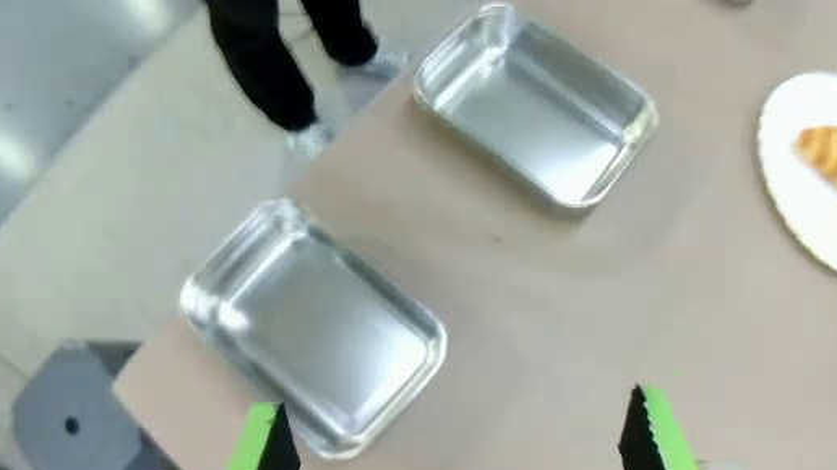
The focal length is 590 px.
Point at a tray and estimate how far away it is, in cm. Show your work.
Location: (325, 336)
Edge pixels: (229, 239), (400, 410)
Span in the image = √((400 − 229)² + (410 − 239)²) = 242 px
Actual span ≈ 18.9 cm
Depth = focal length × actual span ÷ span in the image = 590 × 18.9 ÷ 242 = 46.1 cm
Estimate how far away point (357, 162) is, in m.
0.51
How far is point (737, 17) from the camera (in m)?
0.54
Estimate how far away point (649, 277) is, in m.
0.47
